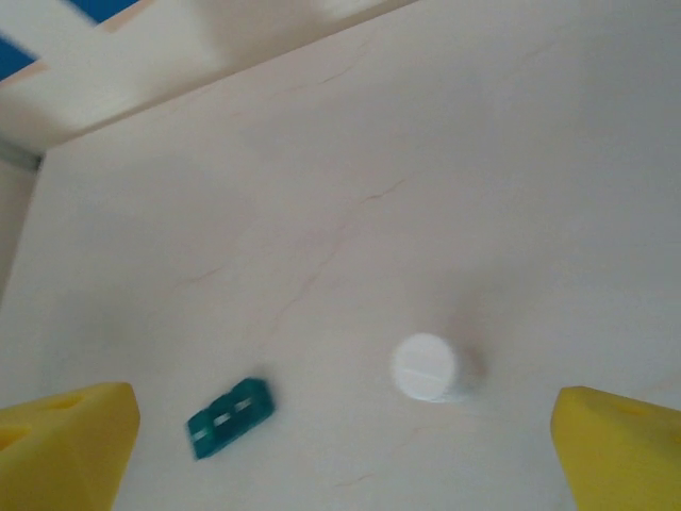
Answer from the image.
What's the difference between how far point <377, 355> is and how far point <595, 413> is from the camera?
27.7 centimetres.
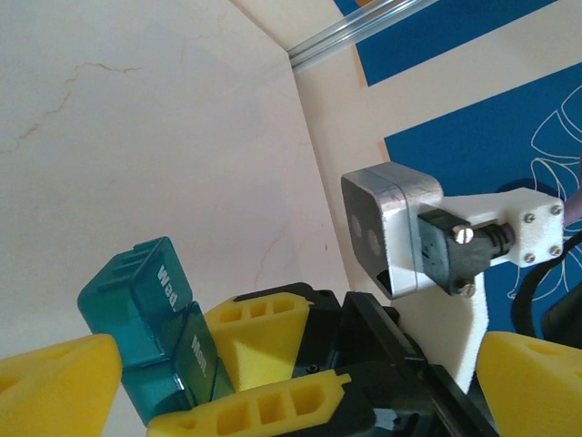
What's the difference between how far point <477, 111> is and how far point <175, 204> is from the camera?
30.4 centimetres.
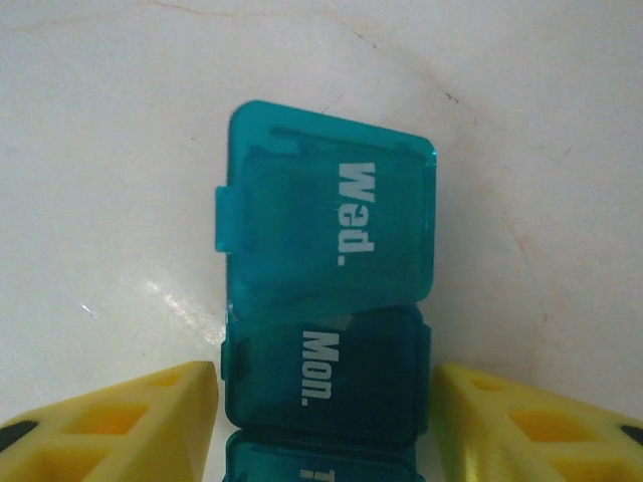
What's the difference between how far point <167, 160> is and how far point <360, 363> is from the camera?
3.2 centimetres.
